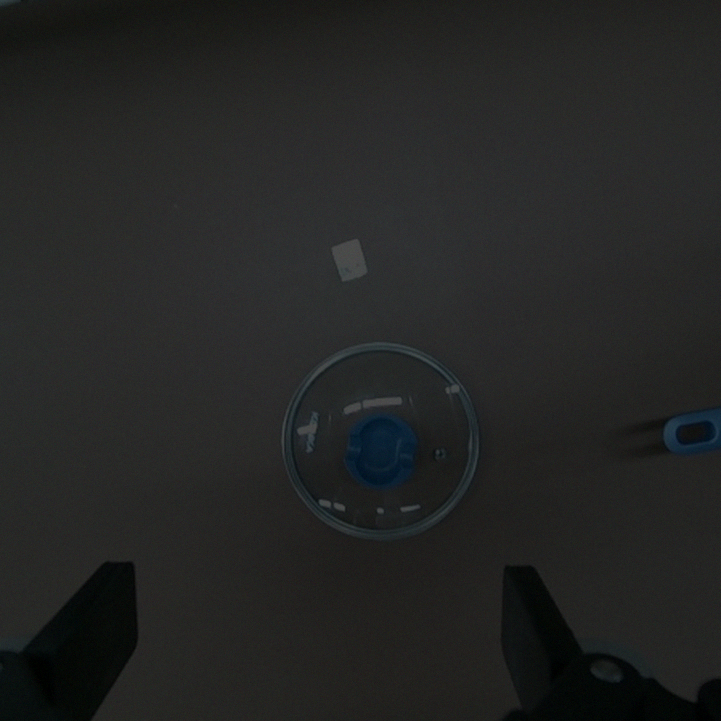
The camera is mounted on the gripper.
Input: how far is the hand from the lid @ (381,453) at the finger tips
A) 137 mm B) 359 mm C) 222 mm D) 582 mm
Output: B
